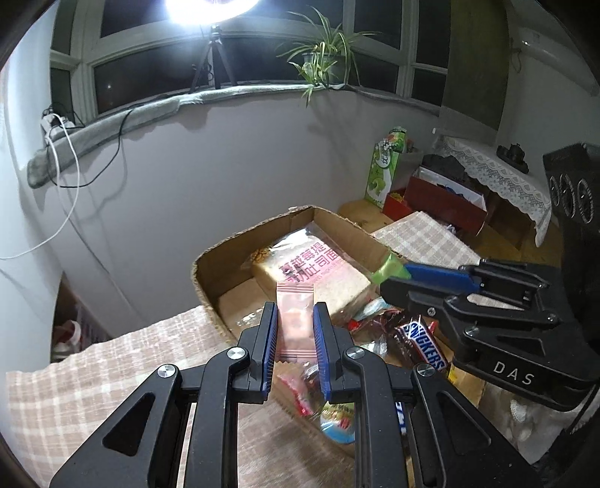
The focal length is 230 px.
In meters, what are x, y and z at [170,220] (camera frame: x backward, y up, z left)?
(-0.527, 0.076, 0.322)

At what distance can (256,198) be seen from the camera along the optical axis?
635 mm

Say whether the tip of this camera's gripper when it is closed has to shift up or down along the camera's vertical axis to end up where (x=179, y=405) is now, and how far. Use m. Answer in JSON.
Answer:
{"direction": "down", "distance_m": 0.017}

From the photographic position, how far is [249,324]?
213mm

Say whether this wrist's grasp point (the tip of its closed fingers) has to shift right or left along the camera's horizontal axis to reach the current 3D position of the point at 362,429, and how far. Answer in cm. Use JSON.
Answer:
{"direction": "right", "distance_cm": 1.7}

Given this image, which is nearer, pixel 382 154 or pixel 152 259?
pixel 152 259

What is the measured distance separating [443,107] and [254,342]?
1164 mm

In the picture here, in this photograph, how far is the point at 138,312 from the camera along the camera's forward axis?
24.26 inches

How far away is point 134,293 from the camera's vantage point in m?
0.57

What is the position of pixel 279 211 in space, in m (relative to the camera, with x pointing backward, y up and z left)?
(-0.707, 0.120, 0.052)

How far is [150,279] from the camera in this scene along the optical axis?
0.58 metres

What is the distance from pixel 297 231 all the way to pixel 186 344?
16.9 cm

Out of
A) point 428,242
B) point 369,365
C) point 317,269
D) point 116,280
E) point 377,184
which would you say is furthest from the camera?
point 377,184

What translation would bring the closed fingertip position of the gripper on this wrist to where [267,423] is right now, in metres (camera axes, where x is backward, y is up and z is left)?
(-0.017, -0.107, 0.023)

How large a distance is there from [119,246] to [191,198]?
0.785 feet

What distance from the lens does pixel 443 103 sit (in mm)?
718

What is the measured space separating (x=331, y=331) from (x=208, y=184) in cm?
53.6

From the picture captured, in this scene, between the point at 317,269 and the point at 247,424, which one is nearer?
the point at 247,424

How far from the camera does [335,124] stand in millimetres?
619

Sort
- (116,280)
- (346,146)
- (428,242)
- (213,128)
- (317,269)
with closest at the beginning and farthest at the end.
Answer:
(317,269) < (428,242) < (213,128) < (116,280) < (346,146)

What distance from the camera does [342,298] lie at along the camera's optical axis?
0.651ft

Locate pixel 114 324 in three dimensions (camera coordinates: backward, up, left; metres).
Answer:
(-0.580, -0.256, 0.623)

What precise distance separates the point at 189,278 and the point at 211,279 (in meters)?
0.51

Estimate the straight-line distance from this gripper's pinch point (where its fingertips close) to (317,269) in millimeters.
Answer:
95

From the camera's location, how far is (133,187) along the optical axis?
0.42 metres

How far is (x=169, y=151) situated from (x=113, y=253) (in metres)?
0.31

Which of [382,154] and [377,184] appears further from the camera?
[377,184]
